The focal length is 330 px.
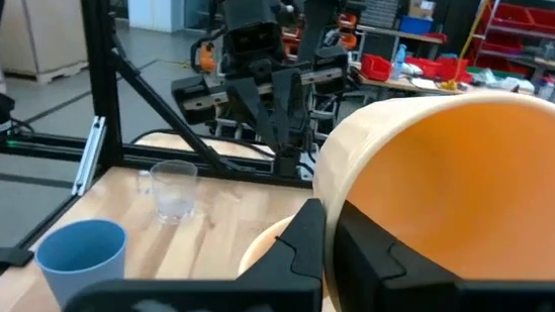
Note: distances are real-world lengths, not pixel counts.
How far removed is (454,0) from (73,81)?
4682 mm

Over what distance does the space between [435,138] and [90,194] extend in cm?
61.0

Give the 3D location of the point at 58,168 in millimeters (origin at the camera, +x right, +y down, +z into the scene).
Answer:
(-1398, 77, 2149)

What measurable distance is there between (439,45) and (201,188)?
4310 millimetres

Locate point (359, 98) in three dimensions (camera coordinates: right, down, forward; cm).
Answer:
(100.8, -70.7, 396.8)

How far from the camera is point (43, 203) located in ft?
6.008

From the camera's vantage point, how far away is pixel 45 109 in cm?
292.1

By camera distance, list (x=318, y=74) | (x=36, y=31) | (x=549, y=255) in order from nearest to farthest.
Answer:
(x=549, y=255)
(x=318, y=74)
(x=36, y=31)

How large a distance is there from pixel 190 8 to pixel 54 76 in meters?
2.737

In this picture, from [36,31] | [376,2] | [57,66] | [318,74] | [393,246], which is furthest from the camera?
[376,2]

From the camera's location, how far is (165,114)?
63.6 cm

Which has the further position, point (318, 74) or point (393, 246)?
point (318, 74)

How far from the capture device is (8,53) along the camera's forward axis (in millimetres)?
3279

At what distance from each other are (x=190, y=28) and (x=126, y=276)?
5926 millimetres

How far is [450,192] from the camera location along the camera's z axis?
150 mm

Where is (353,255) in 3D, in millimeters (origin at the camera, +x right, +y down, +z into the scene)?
(17, 22, 73)

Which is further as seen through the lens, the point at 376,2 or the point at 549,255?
the point at 376,2

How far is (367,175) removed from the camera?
0.162 meters

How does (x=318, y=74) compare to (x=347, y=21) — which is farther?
(x=347, y=21)

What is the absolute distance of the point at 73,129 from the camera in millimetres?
2651

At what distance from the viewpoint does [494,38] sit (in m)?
4.108

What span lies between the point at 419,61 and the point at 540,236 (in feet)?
8.454

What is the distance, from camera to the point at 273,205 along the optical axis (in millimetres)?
626
